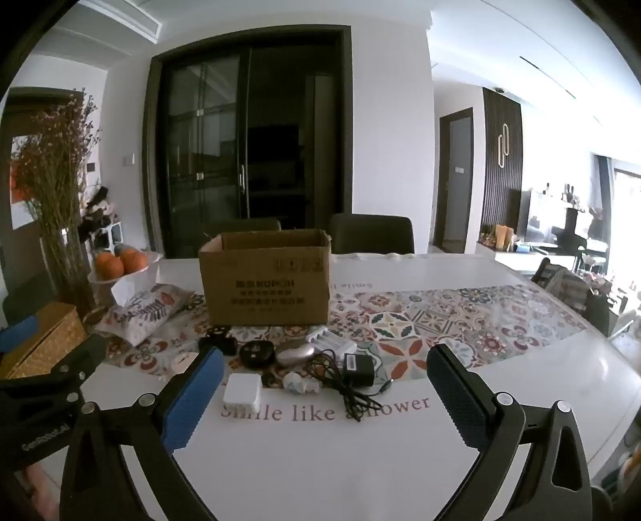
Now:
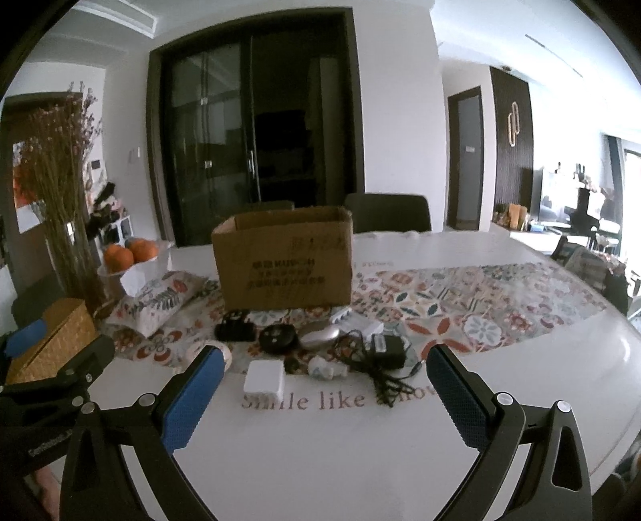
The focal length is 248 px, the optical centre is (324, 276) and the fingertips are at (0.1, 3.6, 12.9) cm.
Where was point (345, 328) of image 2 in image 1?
[320, 346]
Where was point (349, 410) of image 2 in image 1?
[321, 422]
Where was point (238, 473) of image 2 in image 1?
[216, 475]
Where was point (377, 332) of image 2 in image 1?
[350, 352]
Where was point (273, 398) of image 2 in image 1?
[250, 409]
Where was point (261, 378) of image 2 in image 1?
[240, 389]
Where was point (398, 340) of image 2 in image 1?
[369, 360]
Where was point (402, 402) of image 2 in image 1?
[370, 417]
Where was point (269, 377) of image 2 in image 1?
[247, 389]
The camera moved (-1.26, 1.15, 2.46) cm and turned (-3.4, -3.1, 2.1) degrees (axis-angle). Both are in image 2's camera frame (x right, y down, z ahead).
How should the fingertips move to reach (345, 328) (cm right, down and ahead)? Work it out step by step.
Same point in image 1: (320, 346)
Lens distortion: small
With the camera's turn undone = (320, 346) rotated by (3.4, 3.1, -2.1) degrees = (336, 330)
Disparity in x = 336 − 345 = -9 px, too small to triangulate
Estimated depth ≈ 36.9 cm
Right of the camera ≈ 3.1 cm
Down from the camera ≈ 7.9 cm
Offset = (right, down, depth) − fingertips = (3.1, 7.9, 36.9) − (0.1, 3.6, 12.9) = (3.0, 4.3, 24.0) cm
Is that point where the fingertips would close? no
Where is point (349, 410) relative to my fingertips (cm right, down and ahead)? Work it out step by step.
Same point in image 1: (321, 422)
Lens distortion: too large to triangulate
Estimated depth ≈ 24.7 cm
Right of the camera ≈ 2.9 cm
Down from the camera ≈ 15.0 cm
Offset = (right, down, depth) − fingertips = (2.9, 15.0, 24.7) − (0.1, 3.6, 12.9) = (2.8, 11.4, 11.8) cm
Is that point where the fingertips would close? no
